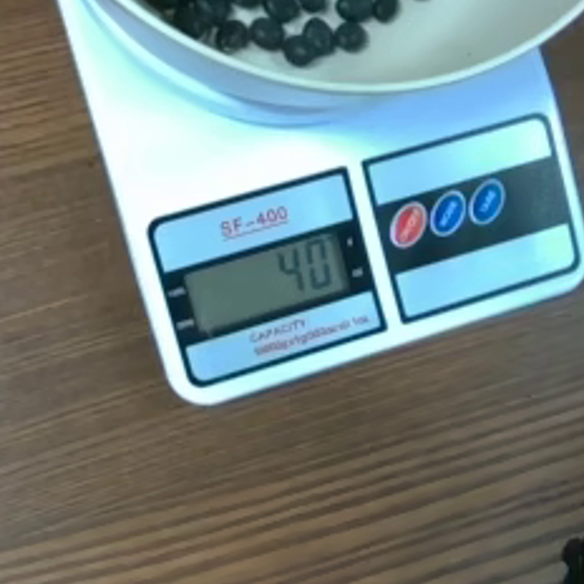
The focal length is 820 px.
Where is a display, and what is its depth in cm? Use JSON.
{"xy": [285, 275], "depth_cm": 26.4}
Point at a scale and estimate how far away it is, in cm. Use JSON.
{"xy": [346, 232], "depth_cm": 26.6}
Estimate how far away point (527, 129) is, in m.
0.274
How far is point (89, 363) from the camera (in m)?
0.274
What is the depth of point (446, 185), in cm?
27.1
